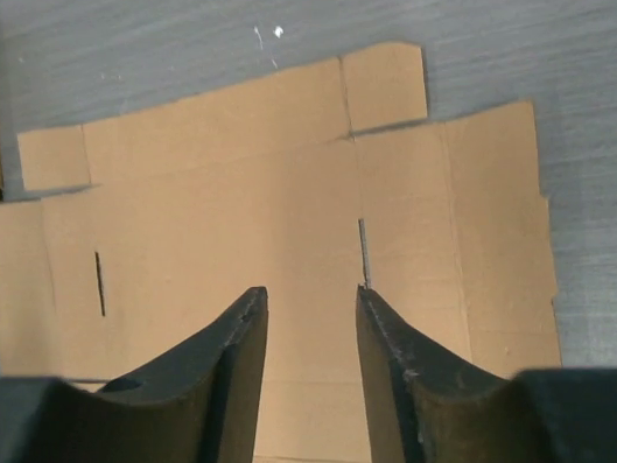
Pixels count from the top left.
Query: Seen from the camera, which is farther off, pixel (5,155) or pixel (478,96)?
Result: pixel (5,155)
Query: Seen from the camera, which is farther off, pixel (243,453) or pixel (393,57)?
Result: pixel (393,57)
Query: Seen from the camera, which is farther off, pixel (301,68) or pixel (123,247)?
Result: pixel (123,247)
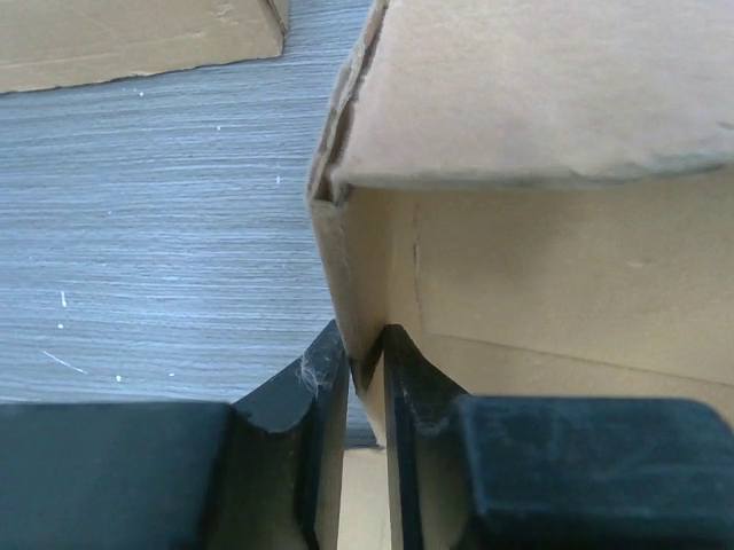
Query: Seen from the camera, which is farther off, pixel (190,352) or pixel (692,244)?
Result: pixel (190,352)
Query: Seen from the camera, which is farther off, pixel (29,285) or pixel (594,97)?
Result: pixel (29,285)
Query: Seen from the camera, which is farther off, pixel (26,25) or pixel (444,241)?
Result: pixel (26,25)
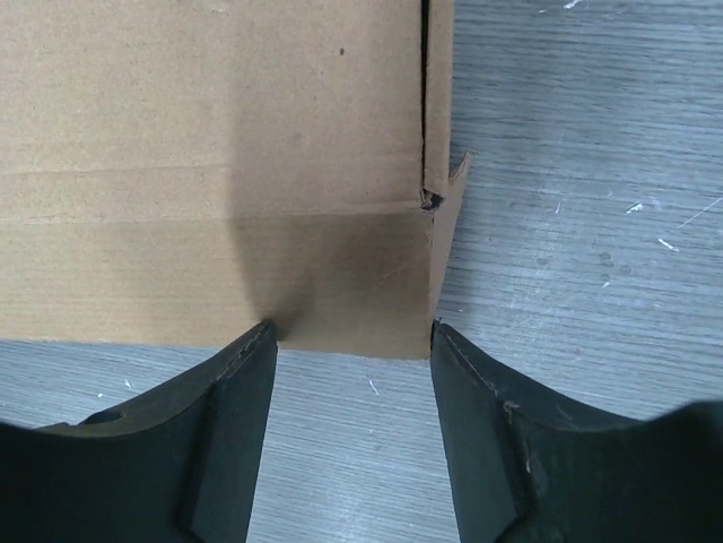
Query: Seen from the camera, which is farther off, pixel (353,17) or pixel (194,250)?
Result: pixel (194,250)
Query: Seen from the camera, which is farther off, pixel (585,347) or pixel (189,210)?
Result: pixel (585,347)
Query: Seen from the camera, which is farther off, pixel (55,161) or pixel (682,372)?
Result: pixel (682,372)
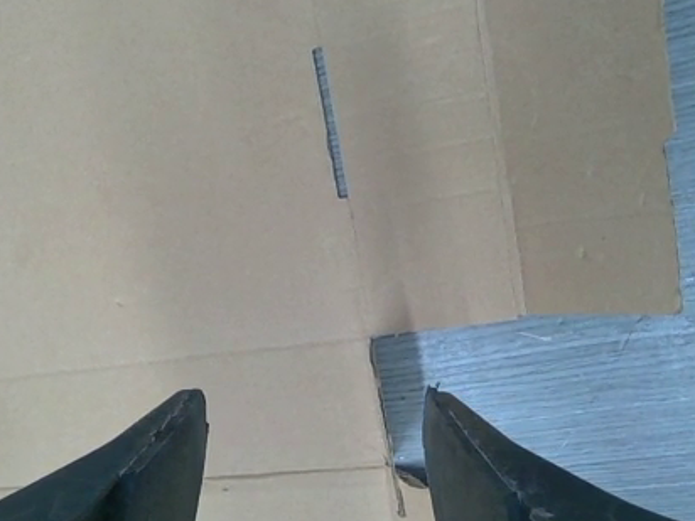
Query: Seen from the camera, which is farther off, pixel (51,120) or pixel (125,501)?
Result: pixel (51,120)
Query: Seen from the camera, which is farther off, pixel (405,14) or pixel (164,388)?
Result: pixel (164,388)
